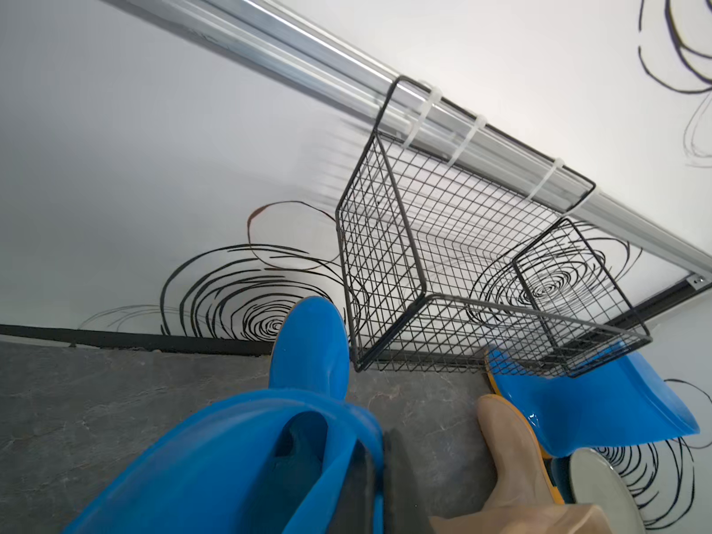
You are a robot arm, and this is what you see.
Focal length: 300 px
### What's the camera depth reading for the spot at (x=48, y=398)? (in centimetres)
36.8 centimeters

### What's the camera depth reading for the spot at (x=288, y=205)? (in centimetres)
34.9 centimeters

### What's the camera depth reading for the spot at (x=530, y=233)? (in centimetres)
42.3 centimeters

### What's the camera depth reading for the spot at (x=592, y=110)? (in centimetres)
28.0 centimeters

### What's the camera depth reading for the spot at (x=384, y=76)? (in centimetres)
21.2 centimeters

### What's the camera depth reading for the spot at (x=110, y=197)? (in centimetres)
31.9 centimeters

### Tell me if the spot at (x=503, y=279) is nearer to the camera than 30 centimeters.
no

